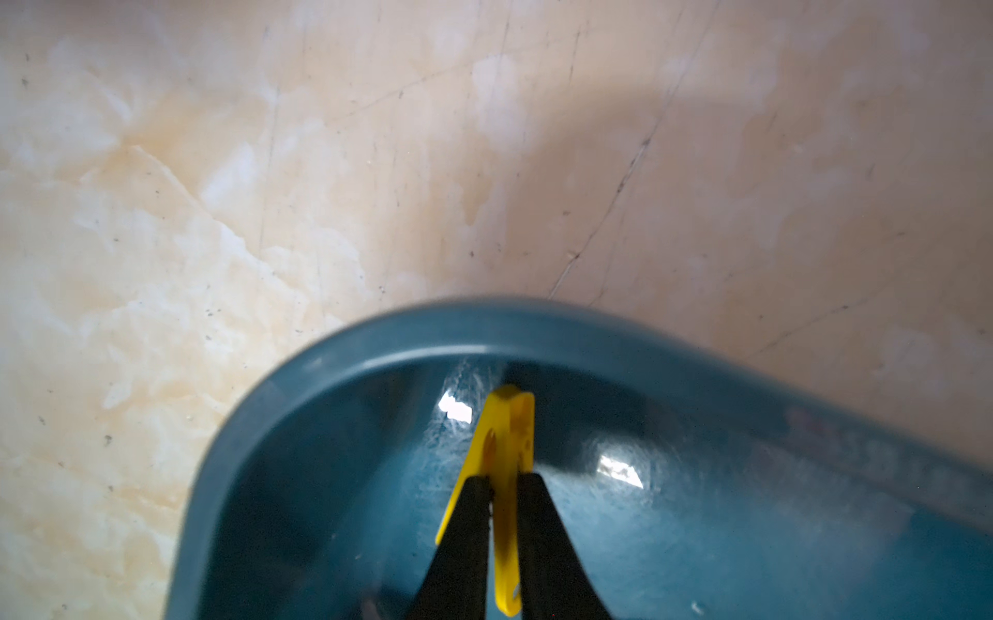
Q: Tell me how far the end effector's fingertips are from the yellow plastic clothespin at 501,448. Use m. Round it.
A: Approx. 0.02 metres.
